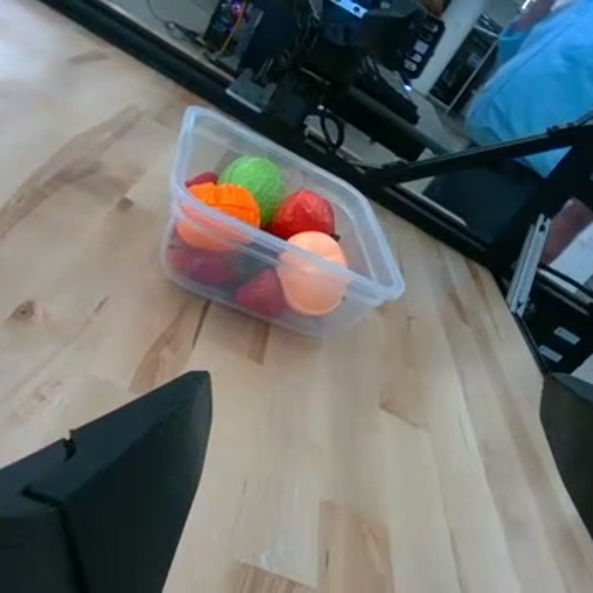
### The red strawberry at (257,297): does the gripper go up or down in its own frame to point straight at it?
Down

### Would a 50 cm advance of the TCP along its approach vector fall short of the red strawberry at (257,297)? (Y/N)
N

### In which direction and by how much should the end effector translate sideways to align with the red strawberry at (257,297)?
Left 57 mm

